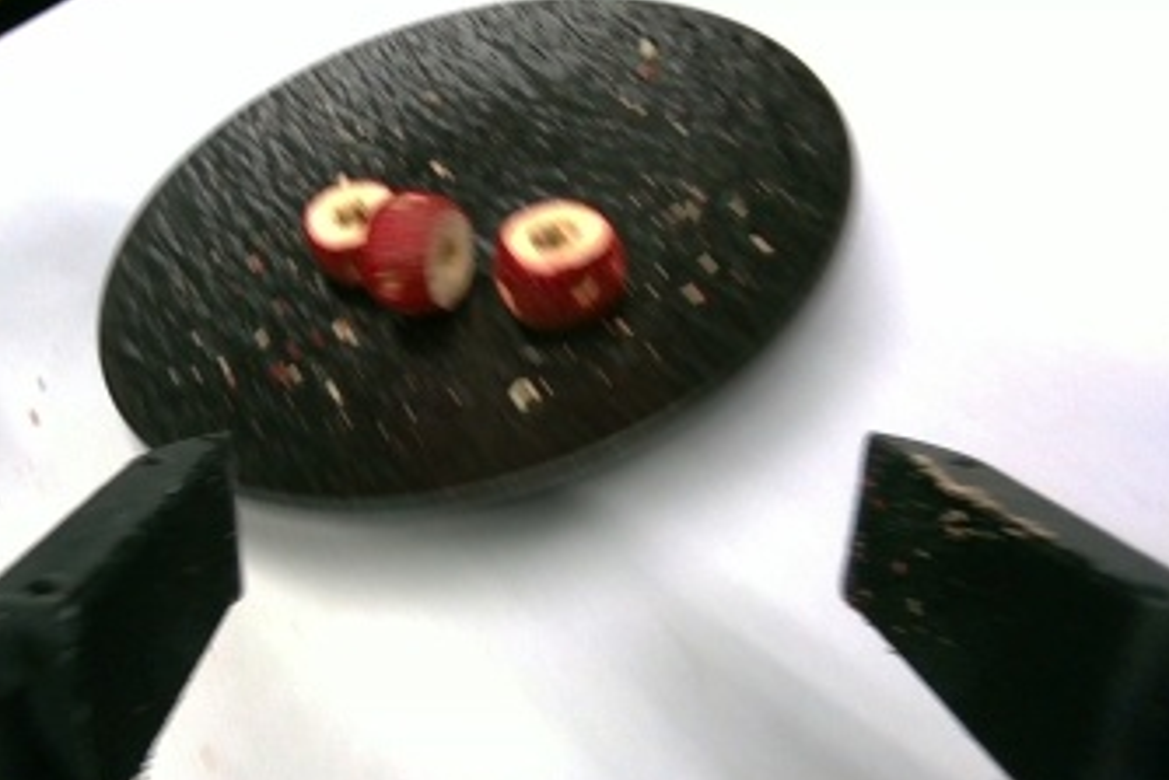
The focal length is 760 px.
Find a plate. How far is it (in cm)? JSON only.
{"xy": [715, 103], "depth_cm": 21.3}
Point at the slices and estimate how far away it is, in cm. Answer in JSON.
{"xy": [558, 260], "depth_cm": 17.1}
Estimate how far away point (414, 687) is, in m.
0.15
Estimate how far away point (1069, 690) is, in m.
0.07
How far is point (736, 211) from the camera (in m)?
0.19
